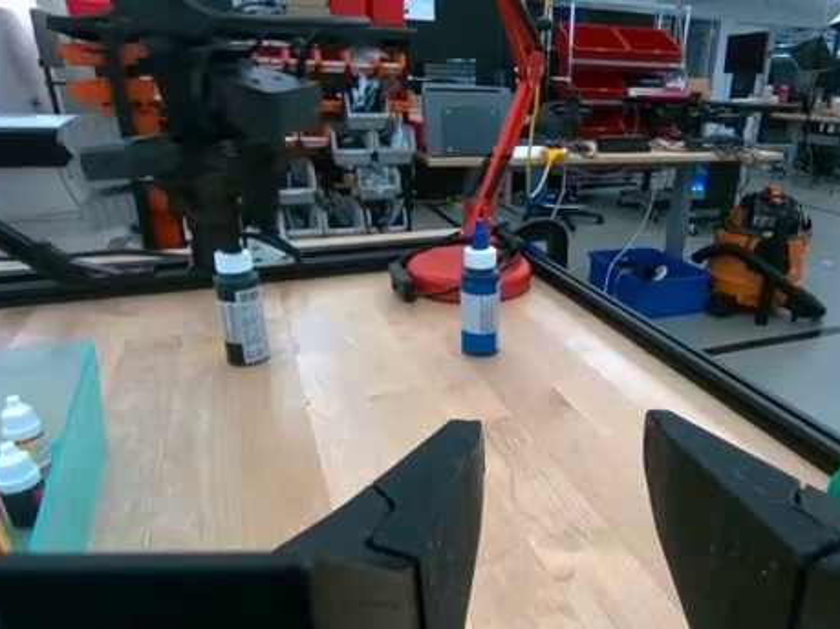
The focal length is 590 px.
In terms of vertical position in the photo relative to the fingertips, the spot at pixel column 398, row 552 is further down.
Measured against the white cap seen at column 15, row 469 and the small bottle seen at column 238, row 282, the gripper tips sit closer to the white cap.
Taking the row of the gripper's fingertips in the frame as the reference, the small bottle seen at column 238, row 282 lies above it.
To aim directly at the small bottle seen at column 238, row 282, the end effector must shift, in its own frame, down.
